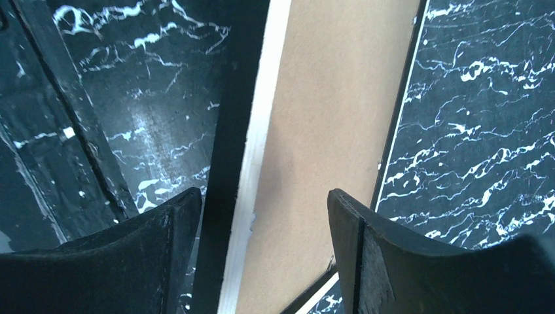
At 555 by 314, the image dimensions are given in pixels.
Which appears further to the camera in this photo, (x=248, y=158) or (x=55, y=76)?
(x=55, y=76)

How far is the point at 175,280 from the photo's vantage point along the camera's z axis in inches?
4.30

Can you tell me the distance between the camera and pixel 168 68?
335 millimetres

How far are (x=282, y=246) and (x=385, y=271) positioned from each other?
5.37 inches

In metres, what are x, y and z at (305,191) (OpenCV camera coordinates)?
(0.021, 0.024, 0.214)

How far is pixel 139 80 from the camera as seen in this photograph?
13.00 inches

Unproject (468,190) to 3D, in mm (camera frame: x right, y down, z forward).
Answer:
(324, 52, 476)

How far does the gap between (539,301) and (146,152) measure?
0.369 meters

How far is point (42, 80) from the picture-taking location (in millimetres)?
311

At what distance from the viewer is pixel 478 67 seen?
43.1cm

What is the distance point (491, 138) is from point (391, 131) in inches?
8.35

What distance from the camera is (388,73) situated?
32.7 cm

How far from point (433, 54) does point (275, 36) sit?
38.6cm

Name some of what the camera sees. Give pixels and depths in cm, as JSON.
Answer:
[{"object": "white strip", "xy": [259, 130], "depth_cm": 11.9}, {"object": "brown panel", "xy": [334, 98], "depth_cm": 21.7}]

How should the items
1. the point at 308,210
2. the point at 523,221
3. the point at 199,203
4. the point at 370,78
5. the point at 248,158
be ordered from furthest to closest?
the point at 523,221 → the point at 370,78 → the point at 308,210 → the point at 199,203 → the point at 248,158

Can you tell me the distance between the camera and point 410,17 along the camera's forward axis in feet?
1.156

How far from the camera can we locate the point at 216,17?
0.336m

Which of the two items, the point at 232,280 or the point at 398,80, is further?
the point at 398,80
